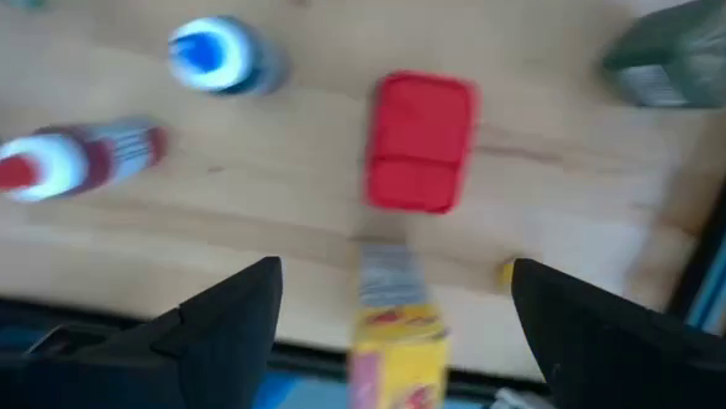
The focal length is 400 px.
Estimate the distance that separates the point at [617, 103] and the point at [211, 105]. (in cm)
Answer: roughly 26.9 cm
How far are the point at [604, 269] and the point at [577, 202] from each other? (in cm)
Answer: roughly 6.0 cm
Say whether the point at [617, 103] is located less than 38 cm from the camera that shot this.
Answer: yes
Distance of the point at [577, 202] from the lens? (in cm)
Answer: roughly 28.5 cm
